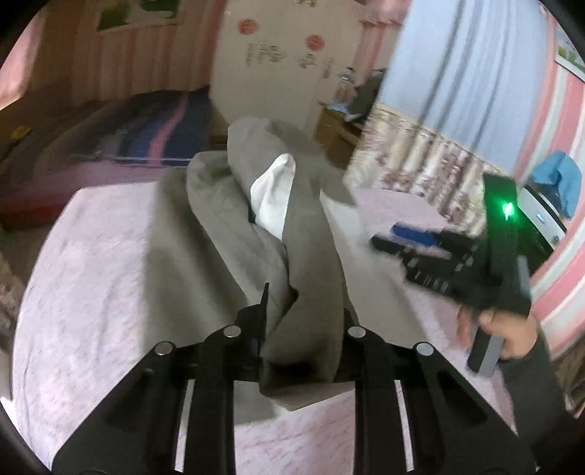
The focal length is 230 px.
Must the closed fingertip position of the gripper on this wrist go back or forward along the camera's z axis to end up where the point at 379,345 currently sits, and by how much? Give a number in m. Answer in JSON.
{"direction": "back", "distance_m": 0.059}

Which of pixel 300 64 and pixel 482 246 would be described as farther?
pixel 300 64

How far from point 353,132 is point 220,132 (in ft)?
5.12

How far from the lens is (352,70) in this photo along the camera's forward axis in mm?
1749

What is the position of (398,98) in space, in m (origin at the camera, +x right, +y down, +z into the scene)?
(0.285, -0.365, 0.484)

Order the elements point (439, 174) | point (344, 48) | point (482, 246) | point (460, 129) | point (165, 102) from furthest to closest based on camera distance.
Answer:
1. point (344, 48)
2. point (165, 102)
3. point (439, 174)
4. point (460, 129)
5. point (482, 246)

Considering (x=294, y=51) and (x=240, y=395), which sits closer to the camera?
(x=240, y=395)

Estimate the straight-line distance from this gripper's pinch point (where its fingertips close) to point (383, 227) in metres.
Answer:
0.40

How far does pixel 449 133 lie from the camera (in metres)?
0.55

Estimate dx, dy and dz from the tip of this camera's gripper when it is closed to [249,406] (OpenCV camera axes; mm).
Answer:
(-44, 143, 47)

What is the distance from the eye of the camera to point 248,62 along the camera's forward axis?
1.85m

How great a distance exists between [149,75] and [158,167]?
7.349ft

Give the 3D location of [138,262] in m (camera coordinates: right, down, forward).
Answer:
(-0.226, 0.043, 0.272)

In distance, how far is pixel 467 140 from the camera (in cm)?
57.6

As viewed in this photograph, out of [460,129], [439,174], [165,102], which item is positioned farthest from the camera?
[165,102]

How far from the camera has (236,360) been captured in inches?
2.73

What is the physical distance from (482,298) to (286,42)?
106.23 inches

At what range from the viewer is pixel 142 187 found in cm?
39.0

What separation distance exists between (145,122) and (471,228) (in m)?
2.03

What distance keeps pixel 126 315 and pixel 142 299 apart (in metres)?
0.03

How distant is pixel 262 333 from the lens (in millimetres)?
82

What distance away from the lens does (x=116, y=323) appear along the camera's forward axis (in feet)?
0.65

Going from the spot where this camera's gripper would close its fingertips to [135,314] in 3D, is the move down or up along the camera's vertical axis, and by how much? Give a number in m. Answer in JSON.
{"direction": "down", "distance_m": 0.066}

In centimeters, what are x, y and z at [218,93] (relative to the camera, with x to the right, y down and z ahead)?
(-80.8, -152.4, 201.4)

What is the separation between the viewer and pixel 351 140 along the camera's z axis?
158.6 cm

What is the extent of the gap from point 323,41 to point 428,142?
7.500ft

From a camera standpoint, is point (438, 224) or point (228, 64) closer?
point (438, 224)
